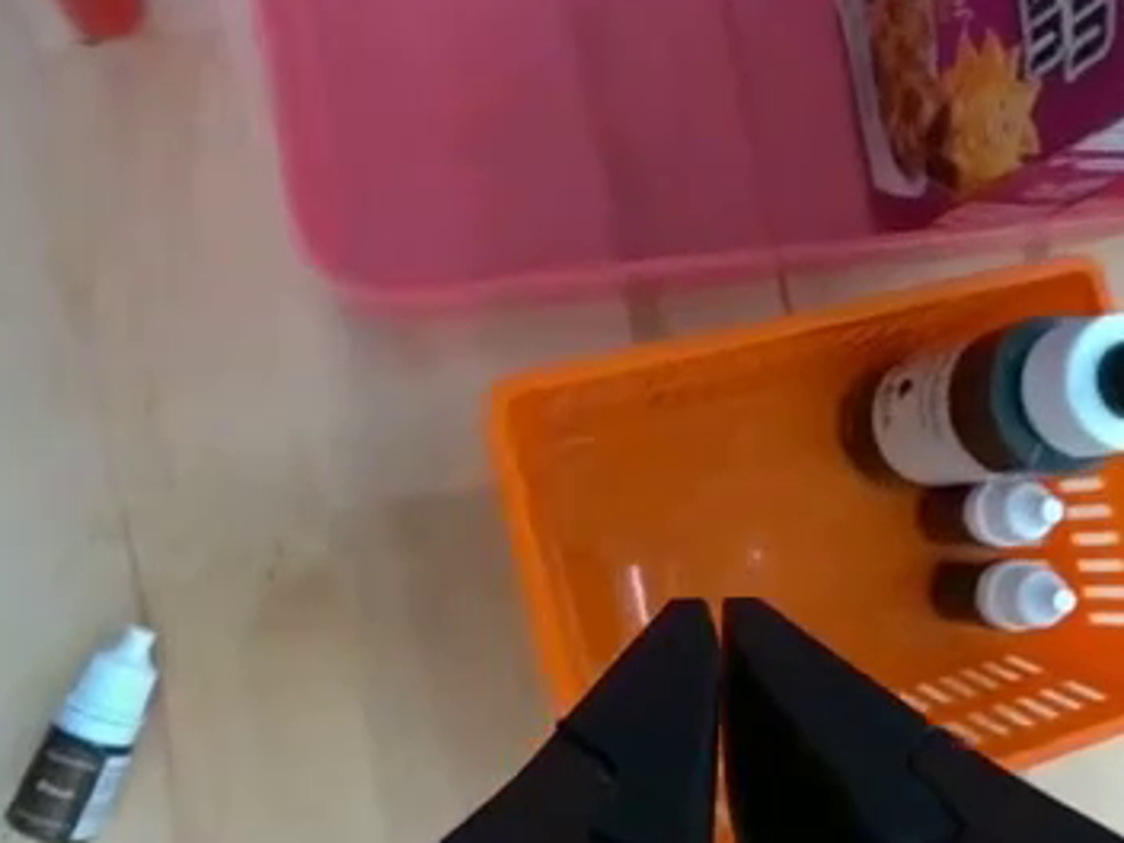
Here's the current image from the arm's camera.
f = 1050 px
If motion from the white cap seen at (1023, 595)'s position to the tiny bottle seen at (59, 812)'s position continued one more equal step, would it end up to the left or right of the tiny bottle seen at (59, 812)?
left

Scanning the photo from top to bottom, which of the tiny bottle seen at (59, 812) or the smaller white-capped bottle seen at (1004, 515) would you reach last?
the tiny bottle

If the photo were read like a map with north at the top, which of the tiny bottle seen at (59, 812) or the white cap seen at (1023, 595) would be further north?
the white cap

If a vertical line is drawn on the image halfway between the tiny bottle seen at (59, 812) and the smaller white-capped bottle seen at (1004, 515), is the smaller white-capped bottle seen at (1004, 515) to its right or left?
right

